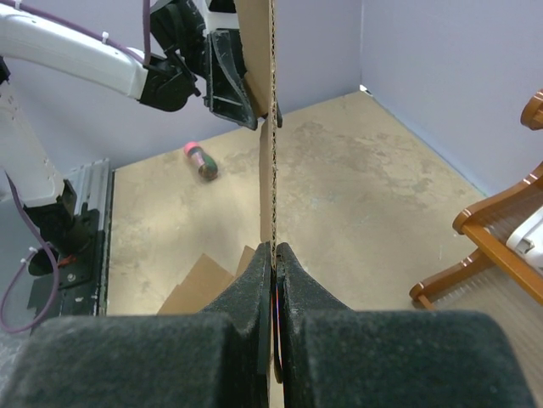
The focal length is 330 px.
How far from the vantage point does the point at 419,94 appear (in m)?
0.721

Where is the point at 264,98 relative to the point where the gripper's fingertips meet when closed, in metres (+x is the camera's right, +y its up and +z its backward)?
(-0.015, 0.154, -0.268)

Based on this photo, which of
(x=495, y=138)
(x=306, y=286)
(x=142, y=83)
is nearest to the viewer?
(x=306, y=286)

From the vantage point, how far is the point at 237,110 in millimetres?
418

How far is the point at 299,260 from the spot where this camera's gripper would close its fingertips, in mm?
437

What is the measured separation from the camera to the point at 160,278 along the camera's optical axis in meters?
0.603

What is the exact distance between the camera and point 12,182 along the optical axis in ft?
1.721

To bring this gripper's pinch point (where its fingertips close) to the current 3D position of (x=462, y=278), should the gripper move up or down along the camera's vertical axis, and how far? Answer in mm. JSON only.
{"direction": "down", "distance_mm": 89}

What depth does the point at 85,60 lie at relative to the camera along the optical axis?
0.435 meters

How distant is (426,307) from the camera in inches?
18.04

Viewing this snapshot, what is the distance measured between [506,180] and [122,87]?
0.631m

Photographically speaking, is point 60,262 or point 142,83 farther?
point 60,262

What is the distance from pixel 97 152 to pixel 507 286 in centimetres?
93.3

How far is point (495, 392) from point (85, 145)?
0.980 meters

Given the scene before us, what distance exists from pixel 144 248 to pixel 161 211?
100 millimetres

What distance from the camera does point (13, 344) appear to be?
21.72 inches

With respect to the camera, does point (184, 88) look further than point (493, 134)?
No

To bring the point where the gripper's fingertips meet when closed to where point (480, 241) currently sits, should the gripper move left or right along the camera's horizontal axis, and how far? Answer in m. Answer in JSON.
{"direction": "right", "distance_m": 0.225}

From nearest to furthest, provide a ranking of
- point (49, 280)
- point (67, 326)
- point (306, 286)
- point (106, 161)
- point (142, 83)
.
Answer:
1. point (67, 326)
2. point (306, 286)
3. point (142, 83)
4. point (49, 280)
5. point (106, 161)

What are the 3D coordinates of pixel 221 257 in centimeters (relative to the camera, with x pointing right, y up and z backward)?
(-10.3, -9.0, -61.0)

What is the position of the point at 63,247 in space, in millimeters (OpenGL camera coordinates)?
(-411, -75, -633)

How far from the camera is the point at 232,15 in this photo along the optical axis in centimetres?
39.0

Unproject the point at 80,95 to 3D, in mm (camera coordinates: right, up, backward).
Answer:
(-455, 260, -761)

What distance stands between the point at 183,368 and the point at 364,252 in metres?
0.563

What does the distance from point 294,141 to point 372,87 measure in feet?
0.937

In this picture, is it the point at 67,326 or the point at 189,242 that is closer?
the point at 67,326

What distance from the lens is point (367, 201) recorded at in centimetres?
64.5
